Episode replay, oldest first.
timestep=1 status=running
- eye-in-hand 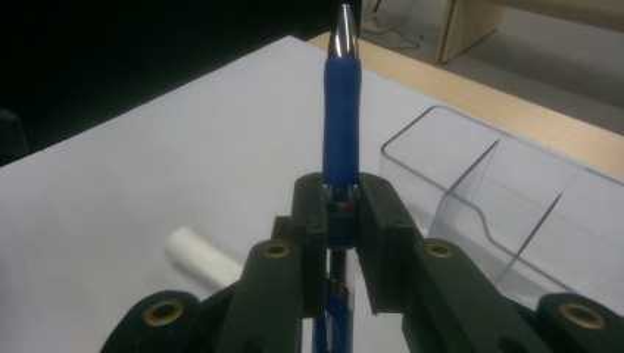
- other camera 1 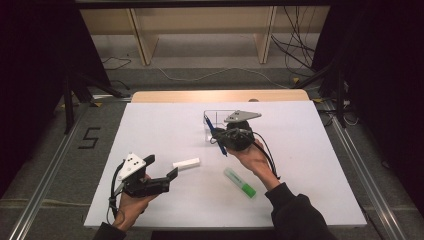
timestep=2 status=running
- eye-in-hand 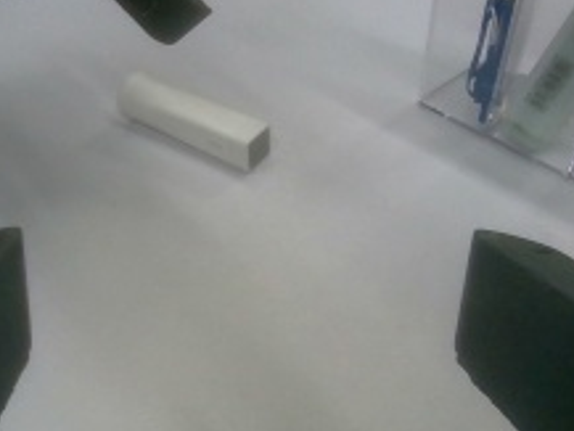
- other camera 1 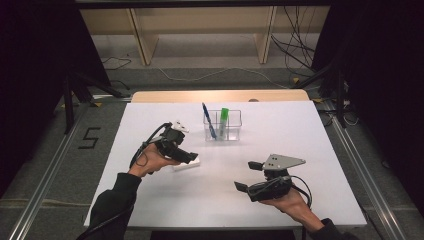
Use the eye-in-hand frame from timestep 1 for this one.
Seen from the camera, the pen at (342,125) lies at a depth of 8 centimetres.
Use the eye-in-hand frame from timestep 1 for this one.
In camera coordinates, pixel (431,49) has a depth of 177 centimetres.
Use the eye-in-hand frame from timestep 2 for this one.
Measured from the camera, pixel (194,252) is 25 centimetres away.
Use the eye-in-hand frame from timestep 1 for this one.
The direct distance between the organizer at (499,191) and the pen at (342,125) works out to 17 centimetres.
